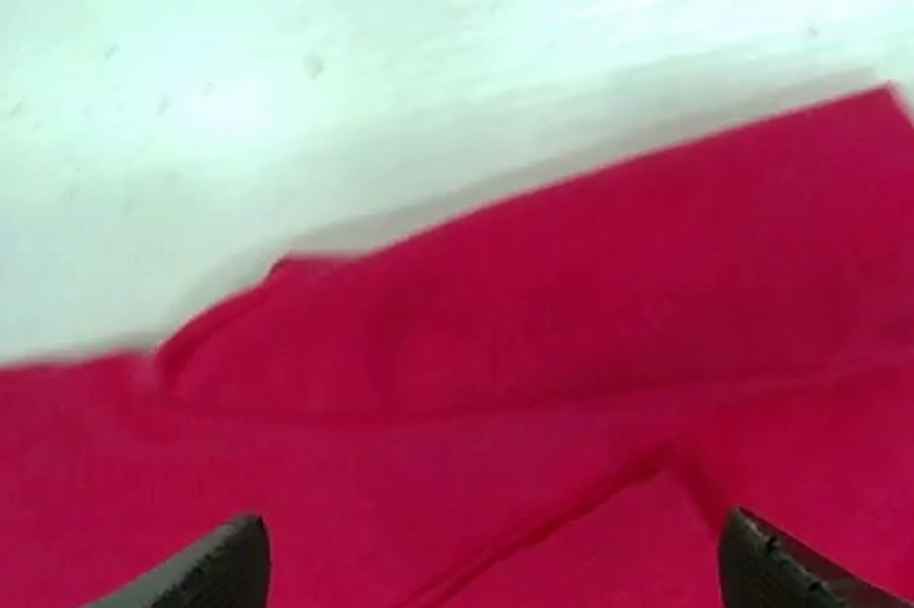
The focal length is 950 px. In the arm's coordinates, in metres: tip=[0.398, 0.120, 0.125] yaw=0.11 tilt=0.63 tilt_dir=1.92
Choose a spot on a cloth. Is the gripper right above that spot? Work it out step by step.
Cloth: pixel (630, 334)
Going straight down, the gripper lands at: (562, 370)
Gap right in the image ~ 0.016 m
Gap up in the image ~ 0.009 m
Image right, in the arm's axes = (cos(yaw), sin(yaw)) = (cos(0.11), sin(0.11)) = (0.994, 0.110)
Image up, in the arm's axes = (-sin(yaw), cos(yaw)) = (-0.110, 0.994)
Move = gap right * image right + gap up * image up = 0.016 * (0.994, 0.110) + 0.009 * (-0.110, 0.994) = (0.015, 0.011) m
Target = tip + move = (0.398, 0.120) + (0.015, 0.011) = (0.413, 0.131) m
Length of the move = sqrt(0.015**2 + 0.011**2) = 0.019 m
Lined up (within 0.02 m)? 0.019 < 0.02, so yes
